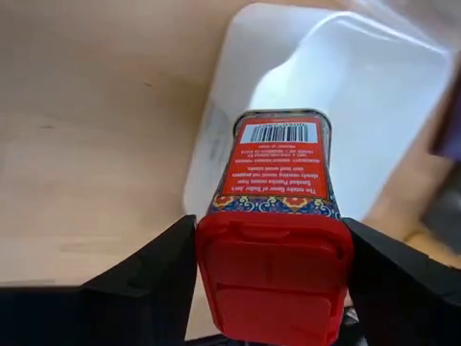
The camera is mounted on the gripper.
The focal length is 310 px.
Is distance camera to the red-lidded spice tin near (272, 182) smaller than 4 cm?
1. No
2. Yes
1.

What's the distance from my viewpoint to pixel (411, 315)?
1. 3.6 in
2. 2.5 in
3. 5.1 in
2.

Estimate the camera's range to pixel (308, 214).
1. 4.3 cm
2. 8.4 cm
2.

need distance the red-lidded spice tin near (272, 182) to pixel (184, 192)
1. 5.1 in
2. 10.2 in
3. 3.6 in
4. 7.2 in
4.

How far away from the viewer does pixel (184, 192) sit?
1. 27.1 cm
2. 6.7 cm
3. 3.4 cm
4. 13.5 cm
1.

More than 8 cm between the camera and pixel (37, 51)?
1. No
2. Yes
2.

